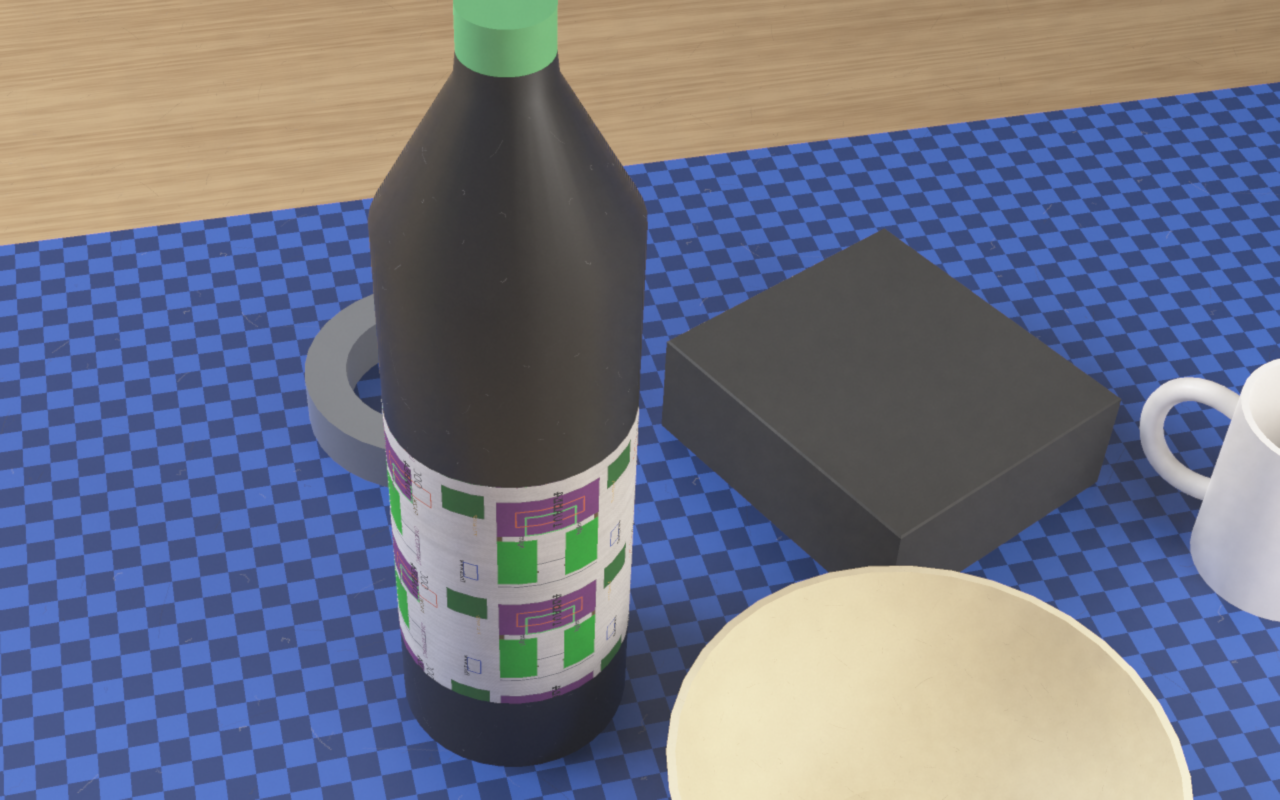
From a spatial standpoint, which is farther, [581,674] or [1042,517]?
[1042,517]

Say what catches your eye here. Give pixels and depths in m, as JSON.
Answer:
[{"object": "mug", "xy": [1234, 489], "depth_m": 0.771}]

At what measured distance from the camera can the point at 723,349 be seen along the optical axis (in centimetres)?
82.3

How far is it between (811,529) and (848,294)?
11.8cm

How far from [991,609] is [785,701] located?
8.5 cm

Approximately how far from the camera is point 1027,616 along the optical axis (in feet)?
2.315

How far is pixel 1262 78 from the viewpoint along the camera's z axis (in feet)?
7.298

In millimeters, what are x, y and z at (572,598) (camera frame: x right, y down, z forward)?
(-24, 70, 667)

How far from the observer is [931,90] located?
2182mm

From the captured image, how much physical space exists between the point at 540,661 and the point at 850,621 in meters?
0.122

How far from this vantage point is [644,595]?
2.592 ft

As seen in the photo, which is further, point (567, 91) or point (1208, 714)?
point (1208, 714)

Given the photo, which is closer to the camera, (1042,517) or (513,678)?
(513,678)

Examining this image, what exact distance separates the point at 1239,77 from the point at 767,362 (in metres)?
1.590

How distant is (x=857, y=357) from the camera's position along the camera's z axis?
2.700 ft

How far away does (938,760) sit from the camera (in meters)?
0.725

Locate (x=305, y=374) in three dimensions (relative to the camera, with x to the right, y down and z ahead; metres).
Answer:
(-0.149, -0.011, 0.844)

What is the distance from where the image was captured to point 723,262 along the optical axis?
0.949 meters
